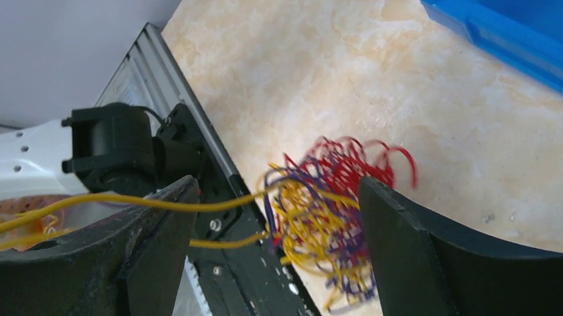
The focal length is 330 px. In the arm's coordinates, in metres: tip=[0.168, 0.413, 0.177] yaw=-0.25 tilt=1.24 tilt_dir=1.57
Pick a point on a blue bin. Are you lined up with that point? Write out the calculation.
Blue bin: at (523, 1)
Spot straight below the gripper: (393, 206)
Error right in the picture ~ 0.116 m
Error up in the picture ~ 0.144 m
Picture right, in the arm's axes = (cos(yaw), sin(yaw)) = (cos(-0.25), sin(-0.25)) = (0.969, -0.247)
Picture up, in the arm's axes = (-sin(yaw), cos(yaw)) = (0.247, 0.969)
Move = error right * picture right + error up * picture up = 0.116 * (0.969, -0.247) + 0.144 * (0.247, 0.969) = (0.148, 0.111) m
Goal = tip + move = (0.168, 0.413) + (0.148, 0.111) = (0.316, 0.524) m
Distance to move = sqrt(0.148**2 + 0.111**2) = 0.185 m
Lined up (within 0.02 m)? 0.185 >= 0.02, so no
